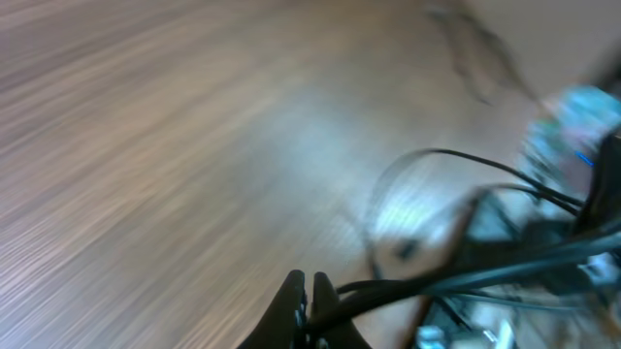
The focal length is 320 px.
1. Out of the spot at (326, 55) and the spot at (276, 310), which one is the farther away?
The spot at (326, 55)
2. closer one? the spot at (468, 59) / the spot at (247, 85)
The spot at (247, 85)
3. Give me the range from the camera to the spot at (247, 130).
About 15.3 in
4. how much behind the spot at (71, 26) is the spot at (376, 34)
About 9.0 in
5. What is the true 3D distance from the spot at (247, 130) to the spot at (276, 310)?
About 13.3 in
